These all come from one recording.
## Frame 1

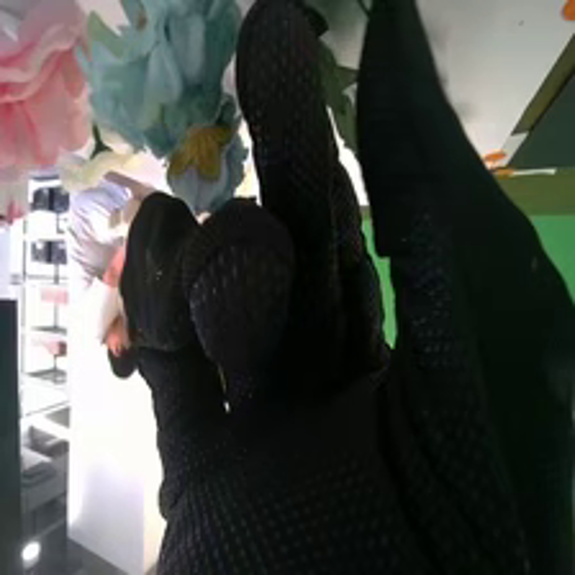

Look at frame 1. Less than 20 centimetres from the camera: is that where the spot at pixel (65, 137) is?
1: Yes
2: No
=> 1: Yes
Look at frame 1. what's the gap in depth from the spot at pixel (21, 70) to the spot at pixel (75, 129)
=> 2.0 centimetres
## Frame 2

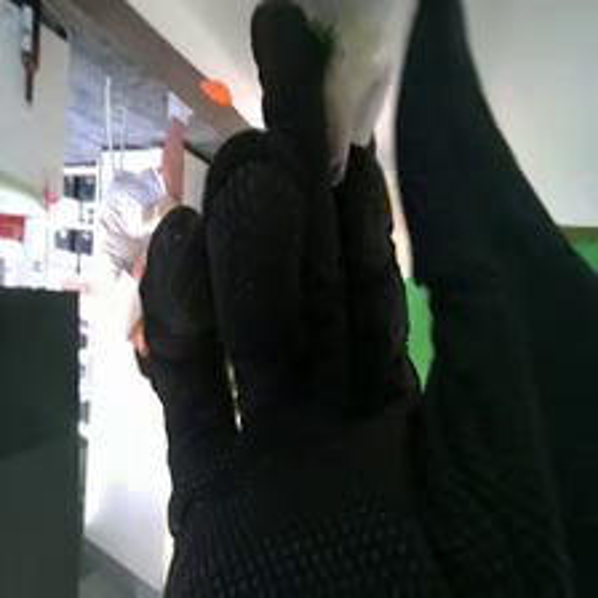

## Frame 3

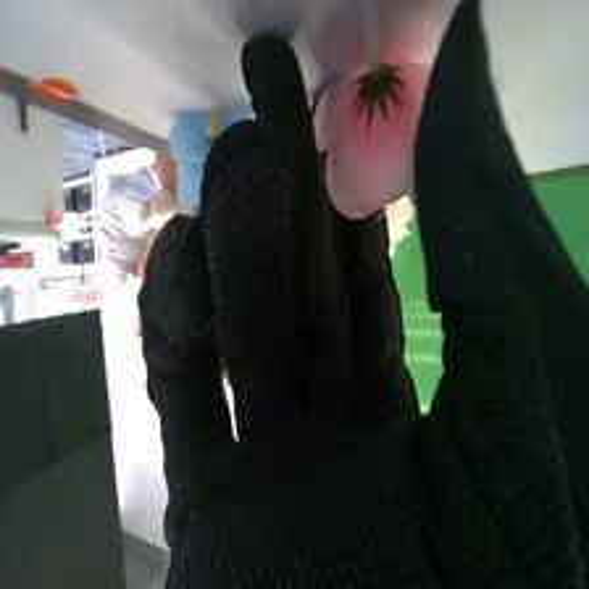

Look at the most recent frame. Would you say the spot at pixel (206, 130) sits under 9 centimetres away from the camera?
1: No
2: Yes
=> 1: No
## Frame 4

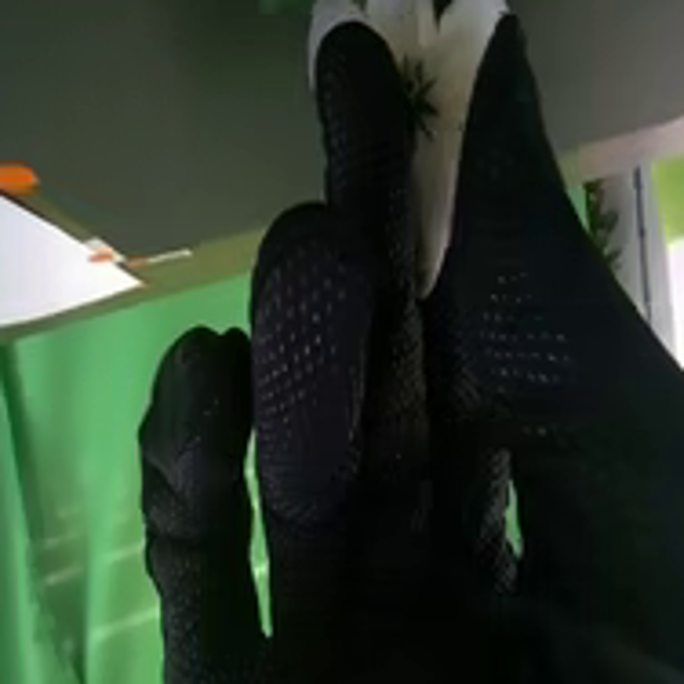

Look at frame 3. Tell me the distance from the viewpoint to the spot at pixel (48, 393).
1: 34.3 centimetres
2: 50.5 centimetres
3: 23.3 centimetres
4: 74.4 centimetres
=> 2: 50.5 centimetres
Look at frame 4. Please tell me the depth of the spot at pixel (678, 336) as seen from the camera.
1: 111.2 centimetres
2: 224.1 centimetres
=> 2: 224.1 centimetres
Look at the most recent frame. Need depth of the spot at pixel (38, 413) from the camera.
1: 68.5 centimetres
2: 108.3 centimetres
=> 2: 108.3 centimetres
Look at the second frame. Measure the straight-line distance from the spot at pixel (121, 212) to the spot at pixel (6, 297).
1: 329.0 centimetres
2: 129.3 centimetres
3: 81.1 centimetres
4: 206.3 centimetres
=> 2: 129.3 centimetres
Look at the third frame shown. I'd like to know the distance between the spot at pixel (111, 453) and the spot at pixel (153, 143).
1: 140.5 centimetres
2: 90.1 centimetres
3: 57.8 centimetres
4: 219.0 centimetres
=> 3: 57.8 centimetres
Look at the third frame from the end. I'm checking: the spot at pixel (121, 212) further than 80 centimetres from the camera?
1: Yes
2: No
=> 1: Yes
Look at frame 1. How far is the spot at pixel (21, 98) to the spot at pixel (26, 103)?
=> 0.3 centimetres
